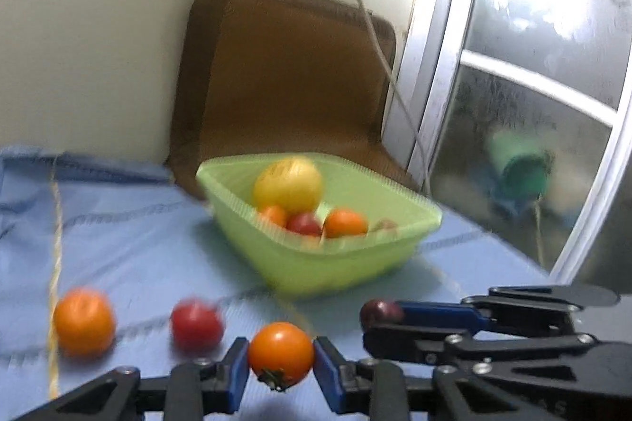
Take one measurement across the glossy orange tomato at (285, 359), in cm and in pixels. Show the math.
Physical size ~ 2.6 cm
Edge pixels: (258, 332), (304, 378)
Apparent size = sqrt((304 - 258)**2 + (378 - 332)**2) = 65 px
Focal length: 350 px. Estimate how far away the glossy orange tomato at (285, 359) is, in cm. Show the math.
Distance = focal length * physical size / apparent size = 350 * 2.6 / 65 = 14.0 cm
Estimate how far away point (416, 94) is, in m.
0.570
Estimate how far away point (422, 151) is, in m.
0.477
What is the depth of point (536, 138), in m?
0.444
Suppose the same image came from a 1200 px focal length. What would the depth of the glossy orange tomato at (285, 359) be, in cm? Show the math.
Distance = focal length * physical size / apparent size = 1200 * 2.6 / 65 = 48.0 cm
